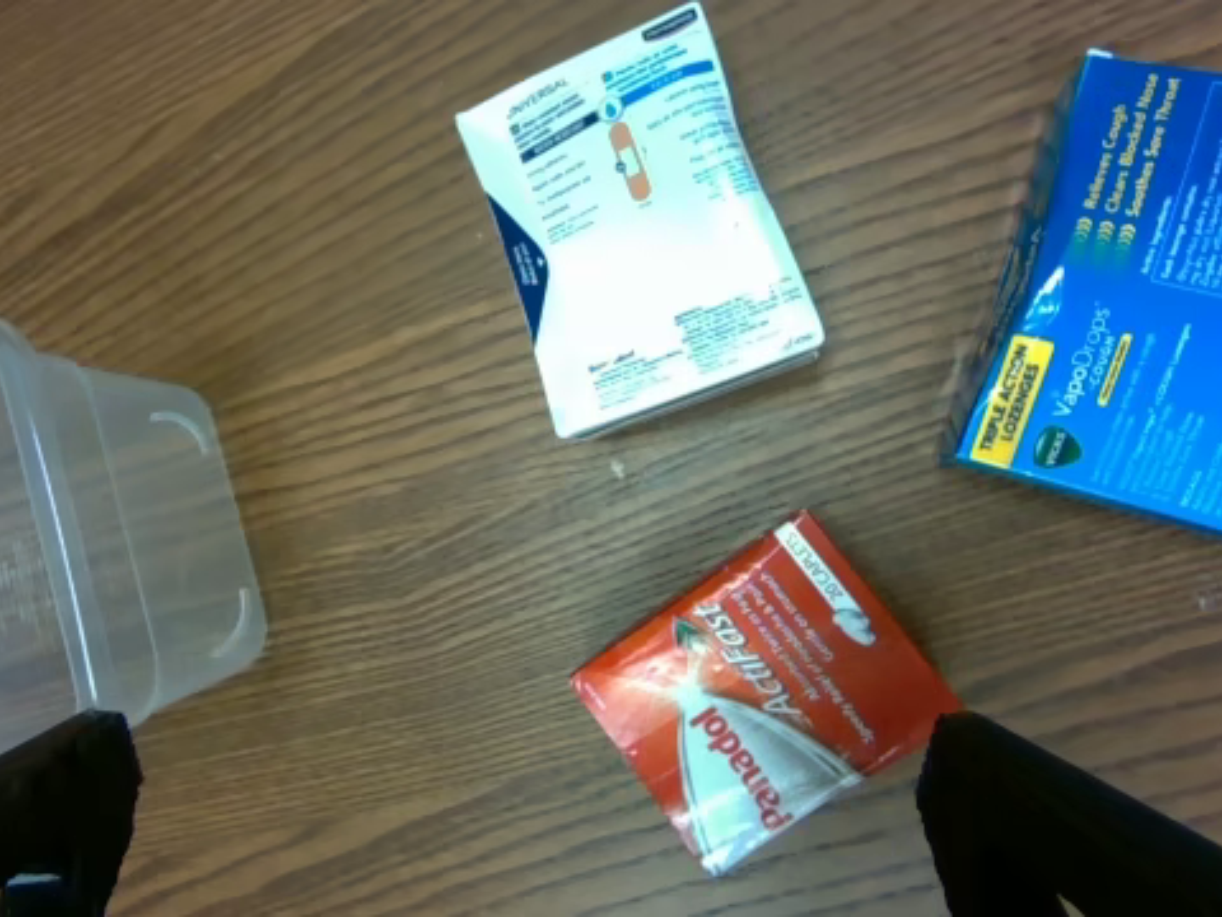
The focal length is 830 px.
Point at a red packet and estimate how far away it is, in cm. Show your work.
Position in the image: (765, 691)
Edge pixels: (645, 783), (883, 612)
Apparent size = √((883 − 645)² + (783 − 612)²) = 293 px
Physical size ≈ 8.3 cm
Distance from the camera = focal length × physical size ÷ apparent size = 830 × 8.3 ÷ 293 = 23.5 cm
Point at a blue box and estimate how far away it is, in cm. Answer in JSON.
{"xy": [1149, 385], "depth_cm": 20.7}
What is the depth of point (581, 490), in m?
0.282
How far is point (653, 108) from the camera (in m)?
0.236
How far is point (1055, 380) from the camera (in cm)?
21.4
